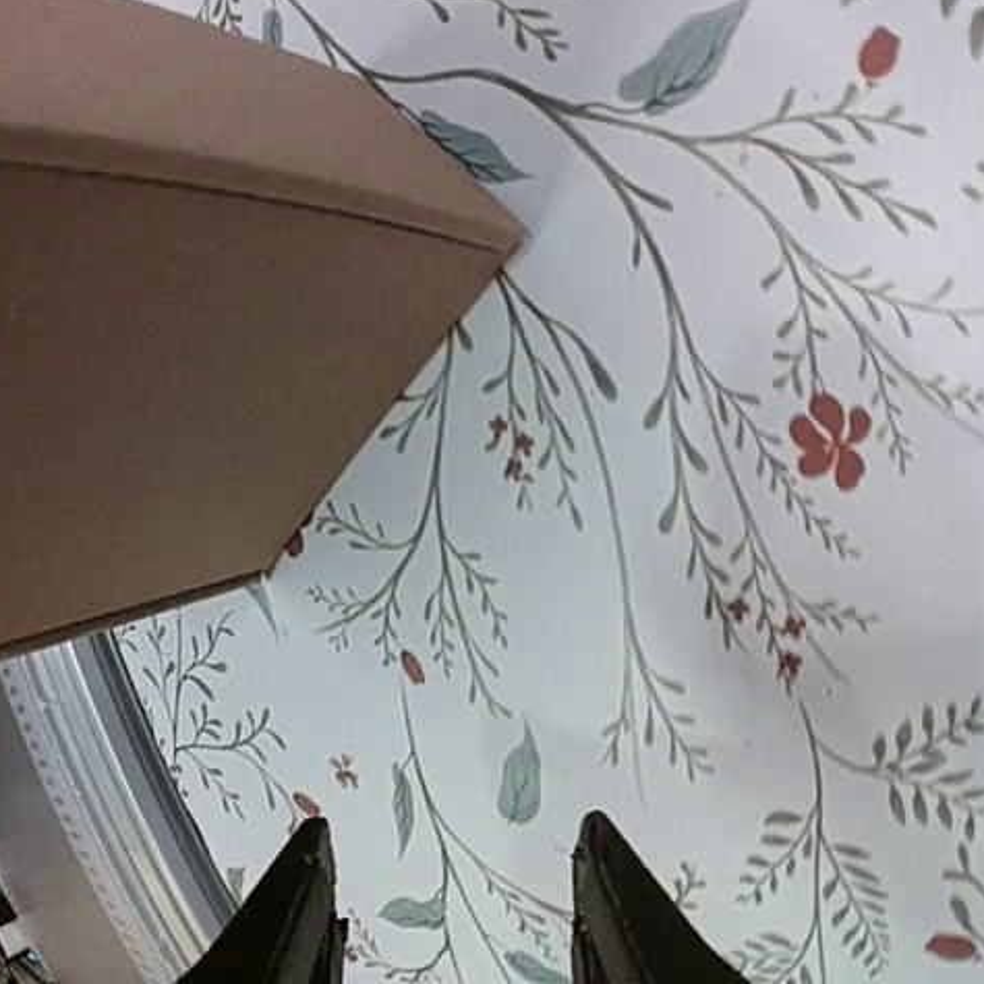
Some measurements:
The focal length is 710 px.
how much sideways and how much vertical for the gripper to target the plain brown cardboard paper box @ column 121, row 264
(in meters)
0.037 to the left / 0.079 up
How much reach is still needed along the approach axis to get level with the plain brown cardboard paper box @ column 121, row 264 (meters)?
0.013
